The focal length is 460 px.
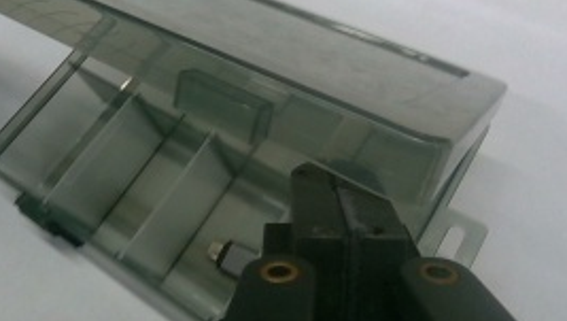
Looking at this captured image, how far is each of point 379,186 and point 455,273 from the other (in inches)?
1.51

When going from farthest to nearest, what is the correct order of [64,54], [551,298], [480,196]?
1. [64,54]
2. [480,196]
3. [551,298]

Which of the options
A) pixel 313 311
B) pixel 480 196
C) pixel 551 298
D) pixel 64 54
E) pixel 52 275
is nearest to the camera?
pixel 313 311

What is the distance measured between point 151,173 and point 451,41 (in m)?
0.178

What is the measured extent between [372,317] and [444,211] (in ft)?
0.345

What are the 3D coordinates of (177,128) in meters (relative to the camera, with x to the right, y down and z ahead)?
(-0.057, -0.017, 0.252)

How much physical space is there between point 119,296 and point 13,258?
0.221 ft

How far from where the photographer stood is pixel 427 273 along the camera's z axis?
7.4cm

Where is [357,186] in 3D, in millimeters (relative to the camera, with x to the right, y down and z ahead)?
(18, 6, 109)

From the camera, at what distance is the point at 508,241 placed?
0.658 ft

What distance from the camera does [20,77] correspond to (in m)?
0.300

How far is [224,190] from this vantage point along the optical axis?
9.13 inches

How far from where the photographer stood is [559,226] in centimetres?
20.0

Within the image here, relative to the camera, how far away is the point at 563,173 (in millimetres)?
210

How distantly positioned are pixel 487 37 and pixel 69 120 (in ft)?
0.762

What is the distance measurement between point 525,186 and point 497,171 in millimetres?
14

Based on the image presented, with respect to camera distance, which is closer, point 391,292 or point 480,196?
point 391,292

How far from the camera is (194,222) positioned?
0.222 m

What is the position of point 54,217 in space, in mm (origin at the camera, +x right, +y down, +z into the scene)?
(-103, 26, 206)

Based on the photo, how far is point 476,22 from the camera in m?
0.256

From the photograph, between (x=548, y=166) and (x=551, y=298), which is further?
(x=548, y=166)

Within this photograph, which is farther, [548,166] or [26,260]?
[26,260]

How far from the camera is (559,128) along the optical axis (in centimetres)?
22.0
